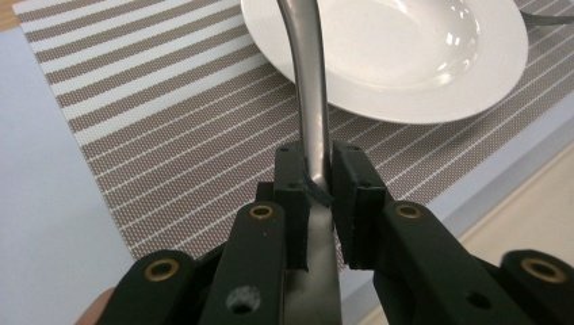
farther from lens, the white plate near (408, 56) or point (20, 141)	white plate near (408, 56)
closer: point (440, 100) or point (306, 64)	point (306, 64)
greater camera distance (point (65, 171), point (423, 233))	point (65, 171)
the striped placemat near (168, 136) depth (m)	0.194
direct distance point (52, 118)–the striped placemat near (168, 136) (m)	0.077
measured depth of point (52, 118) (m)	0.192
distance camera to point (343, 268) (m)	0.169
